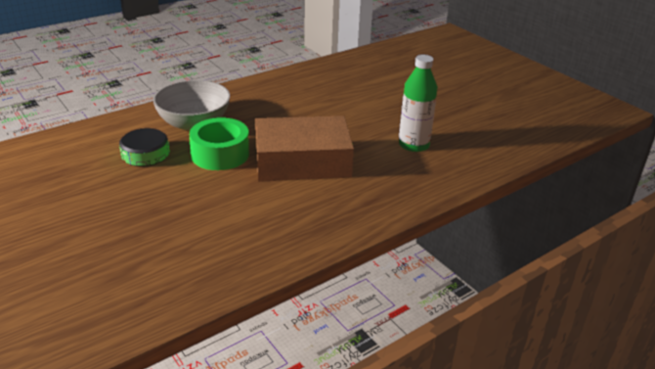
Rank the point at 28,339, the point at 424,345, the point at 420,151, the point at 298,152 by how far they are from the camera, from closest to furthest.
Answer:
1. the point at 424,345
2. the point at 28,339
3. the point at 298,152
4. the point at 420,151

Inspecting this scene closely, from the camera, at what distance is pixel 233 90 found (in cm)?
141.2

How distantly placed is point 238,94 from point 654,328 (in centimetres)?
94.2

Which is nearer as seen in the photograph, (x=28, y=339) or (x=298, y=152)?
(x=28, y=339)

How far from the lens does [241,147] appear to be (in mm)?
1157

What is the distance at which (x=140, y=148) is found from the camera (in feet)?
3.754

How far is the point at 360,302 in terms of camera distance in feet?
6.592

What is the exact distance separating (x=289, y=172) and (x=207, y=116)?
211 mm

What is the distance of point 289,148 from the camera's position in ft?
3.640

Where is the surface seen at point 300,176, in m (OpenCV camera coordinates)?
(-0.047, -0.014, 1.136)

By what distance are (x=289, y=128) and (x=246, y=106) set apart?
0.226m

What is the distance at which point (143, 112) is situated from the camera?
4.335 feet

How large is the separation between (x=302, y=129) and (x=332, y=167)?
92 mm

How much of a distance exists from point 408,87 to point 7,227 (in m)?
0.702

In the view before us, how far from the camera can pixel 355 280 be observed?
2090mm

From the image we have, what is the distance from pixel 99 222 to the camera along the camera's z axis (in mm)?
1028

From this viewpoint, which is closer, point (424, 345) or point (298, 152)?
point (424, 345)

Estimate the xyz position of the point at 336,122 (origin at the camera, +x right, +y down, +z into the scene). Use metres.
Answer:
(0.017, -0.113, 1.186)

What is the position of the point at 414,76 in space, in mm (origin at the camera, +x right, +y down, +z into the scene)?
(155, -193, 1161)

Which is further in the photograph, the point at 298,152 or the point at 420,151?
the point at 420,151

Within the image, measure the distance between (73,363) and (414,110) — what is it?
2.286 feet

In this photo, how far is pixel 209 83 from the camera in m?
1.316

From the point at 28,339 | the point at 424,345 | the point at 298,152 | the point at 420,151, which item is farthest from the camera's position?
the point at 420,151
